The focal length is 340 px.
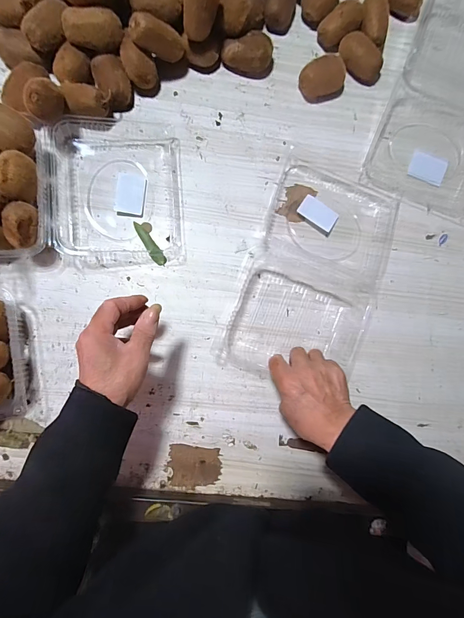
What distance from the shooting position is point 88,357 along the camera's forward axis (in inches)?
13.52

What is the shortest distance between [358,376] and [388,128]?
40.2 centimetres

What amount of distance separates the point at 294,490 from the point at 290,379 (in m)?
0.21

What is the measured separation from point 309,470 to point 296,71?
62.6 cm

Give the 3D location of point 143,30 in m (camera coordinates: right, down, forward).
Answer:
(-0.117, -0.369, 0.446)

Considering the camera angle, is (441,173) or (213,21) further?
(441,173)

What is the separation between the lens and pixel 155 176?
0.51 m

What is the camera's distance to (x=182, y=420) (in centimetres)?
49.9

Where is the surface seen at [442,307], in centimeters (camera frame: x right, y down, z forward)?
(33.4, -0.3, 53.6)

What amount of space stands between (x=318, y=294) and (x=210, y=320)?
0.561ft

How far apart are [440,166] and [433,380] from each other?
343 mm

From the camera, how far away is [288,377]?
0.42 meters

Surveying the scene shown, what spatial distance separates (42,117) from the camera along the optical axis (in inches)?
17.36

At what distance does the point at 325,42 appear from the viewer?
20.98 inches

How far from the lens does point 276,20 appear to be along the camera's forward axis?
52.2 centimetres

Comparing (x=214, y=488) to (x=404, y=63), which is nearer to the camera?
(x=214, y=488)

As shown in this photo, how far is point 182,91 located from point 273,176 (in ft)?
0.63

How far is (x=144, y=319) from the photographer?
369mm

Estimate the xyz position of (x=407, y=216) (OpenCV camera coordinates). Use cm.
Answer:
(27.6, -14.6, 53.2)

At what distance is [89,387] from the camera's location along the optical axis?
1.108 feet
